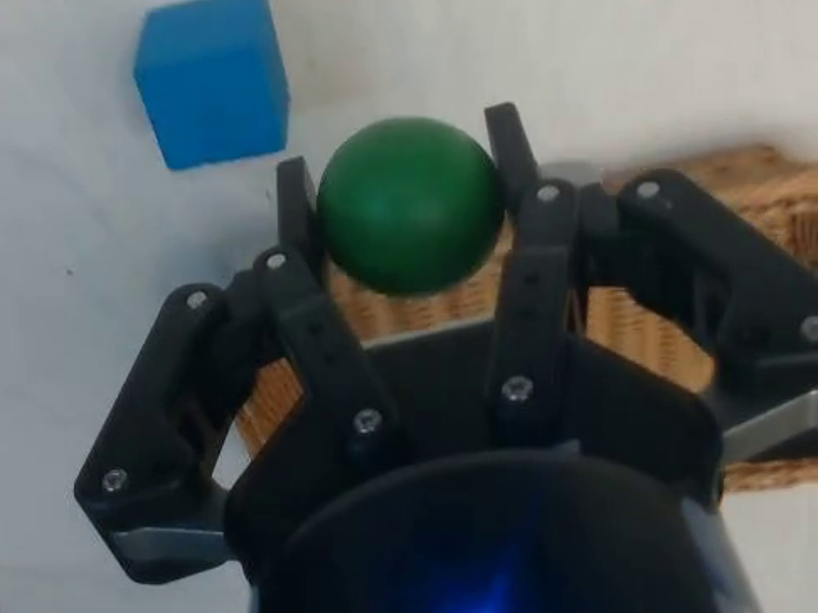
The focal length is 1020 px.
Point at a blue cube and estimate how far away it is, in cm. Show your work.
Location: (212, 74)
Edges: (193, 1), (228, 160)
Size in pixels = sqrt((228 - 193)**2 + (160 - 1)**2) = 163 px
Actual size ~ 6.6 cm
Distance from the camera = focal length * actual size / size in pixels = 1020 * 6.6 / 163 = 41.3 cm
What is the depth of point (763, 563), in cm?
64.7
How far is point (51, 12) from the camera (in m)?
0.424
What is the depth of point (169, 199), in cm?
48.3
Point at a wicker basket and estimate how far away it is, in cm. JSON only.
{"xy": [736, 184], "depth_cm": 41.0}
